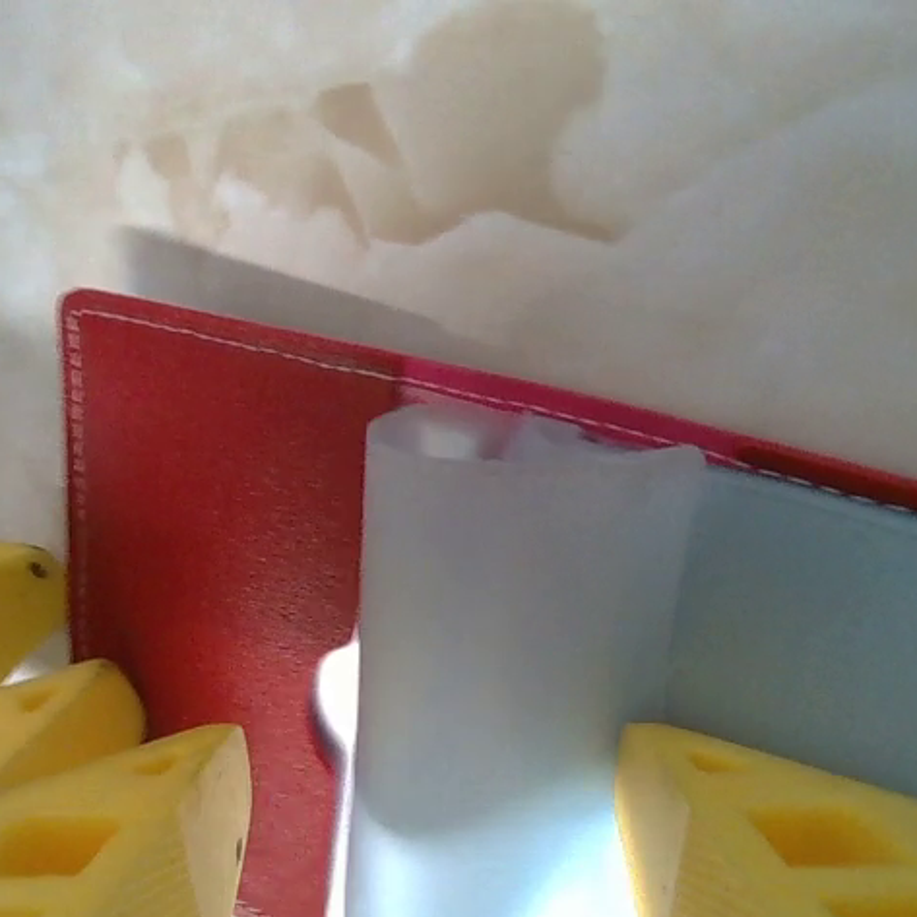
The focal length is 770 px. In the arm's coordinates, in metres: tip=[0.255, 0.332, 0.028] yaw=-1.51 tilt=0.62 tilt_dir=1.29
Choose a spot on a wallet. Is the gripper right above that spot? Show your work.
Wallet: at (861, 621)
Where the gripper would land: (440, 755)
Gap right in the picture ≈ 0.041 m
Gap up in the picture ≈ 0.023 m
Picture right, in the arm's axes = (cos(yaw), sin(yaw)) = (cos(-1.51), sin(-1.51)) = (0.061, -0.998)
Picture up, in the arm's axes = (-sin(yaw), cos(yaw)) = (0.998, 0.061)
Move = gap right * picture right + gap up * picture up = 0.041 * (0.061, -0.998) + 0.023 * (0.998, 0.061) = (0.025, -0.040) m
Goal = tip + move = (0.255, 0.332) + (0.025, -0.040) = (0.280, 0.292) m
Length of the move = sqrt(0.025^2 + (-0.040)^2) = 0.047 m
Lined up (within 0.02 m)? 0.047 >= 0.02, so no
